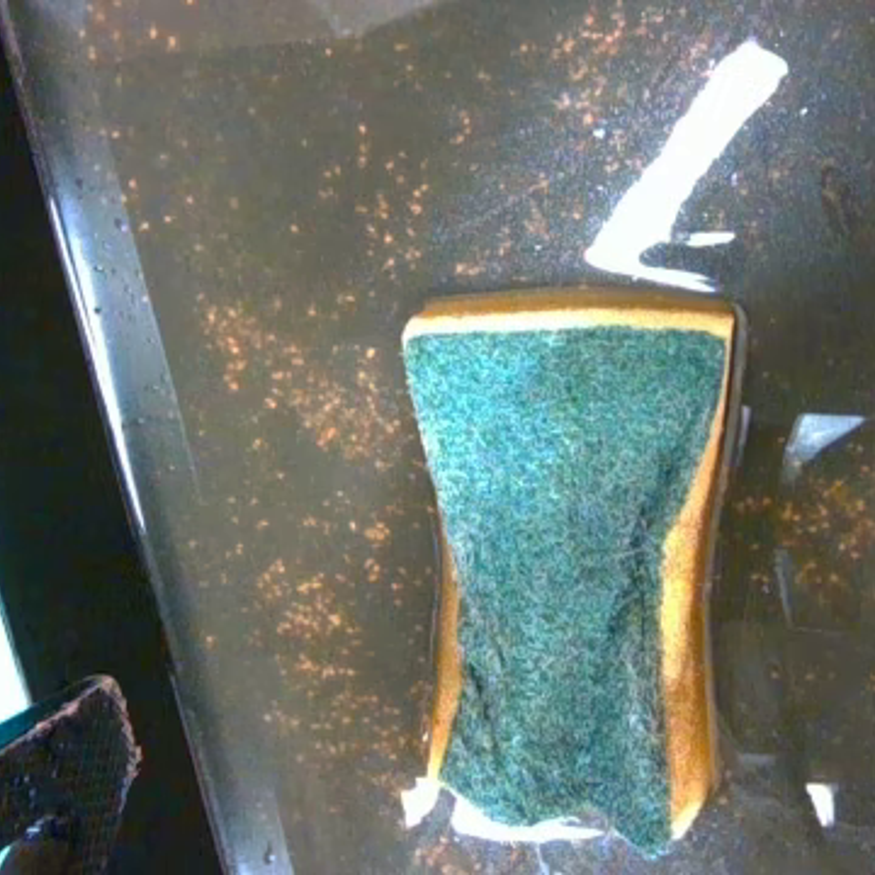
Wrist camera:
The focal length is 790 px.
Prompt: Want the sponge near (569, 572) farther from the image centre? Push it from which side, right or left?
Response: left

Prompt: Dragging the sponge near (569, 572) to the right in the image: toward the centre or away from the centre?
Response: away from the centre

